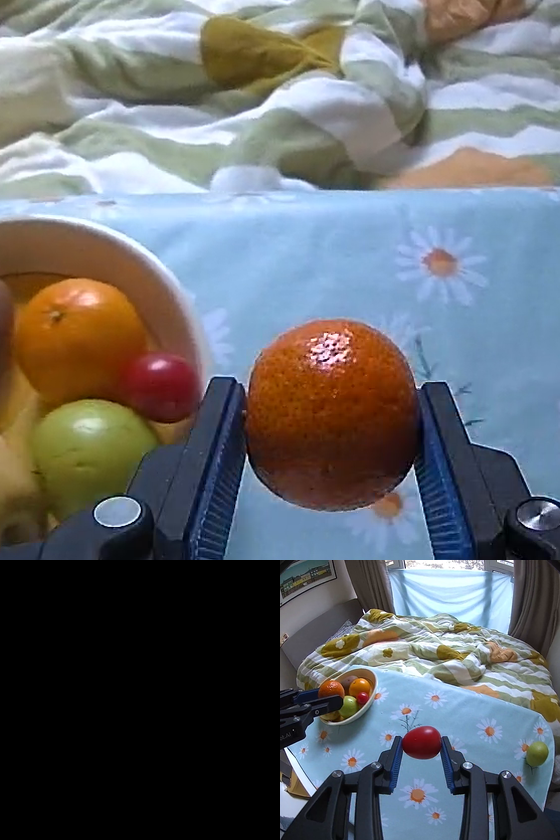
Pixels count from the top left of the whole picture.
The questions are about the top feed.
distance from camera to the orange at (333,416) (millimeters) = 103
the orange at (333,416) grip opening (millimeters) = 31
